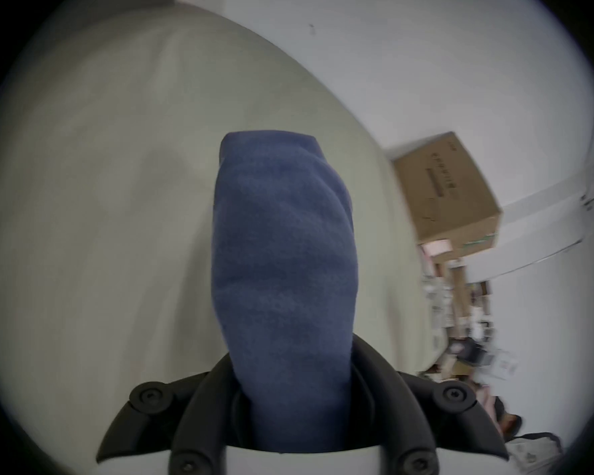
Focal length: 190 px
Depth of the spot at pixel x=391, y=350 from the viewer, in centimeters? 35.2 centimeters
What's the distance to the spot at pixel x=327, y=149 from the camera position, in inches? 16.6 inches
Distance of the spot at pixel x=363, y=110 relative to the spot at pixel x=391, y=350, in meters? 1.052 meters
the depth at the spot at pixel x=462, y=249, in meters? 0.848 meters
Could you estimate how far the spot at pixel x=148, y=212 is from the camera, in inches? 5.5 inches
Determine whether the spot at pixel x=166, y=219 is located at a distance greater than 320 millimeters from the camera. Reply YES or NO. NO
